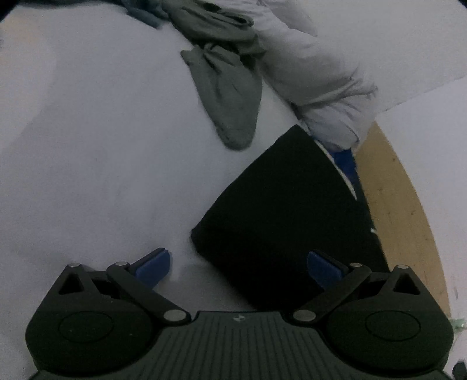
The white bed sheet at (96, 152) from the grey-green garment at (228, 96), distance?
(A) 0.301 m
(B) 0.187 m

(B) 0.187 m

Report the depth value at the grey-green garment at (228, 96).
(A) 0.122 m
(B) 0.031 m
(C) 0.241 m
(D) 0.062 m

(C) 0.241 m

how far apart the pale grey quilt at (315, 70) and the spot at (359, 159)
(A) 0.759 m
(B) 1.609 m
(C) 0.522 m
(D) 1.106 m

(A) 0.759 m

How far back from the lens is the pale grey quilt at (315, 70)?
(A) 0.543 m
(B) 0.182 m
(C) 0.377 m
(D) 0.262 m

(A) 0.543 m

